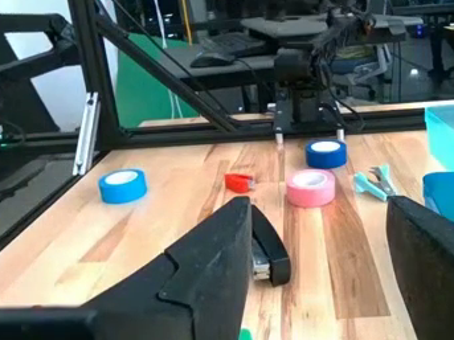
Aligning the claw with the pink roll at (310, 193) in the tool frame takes 0.7 inches to the right and 7.3 inches down.
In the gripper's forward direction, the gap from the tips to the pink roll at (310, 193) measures 14.4 inches.
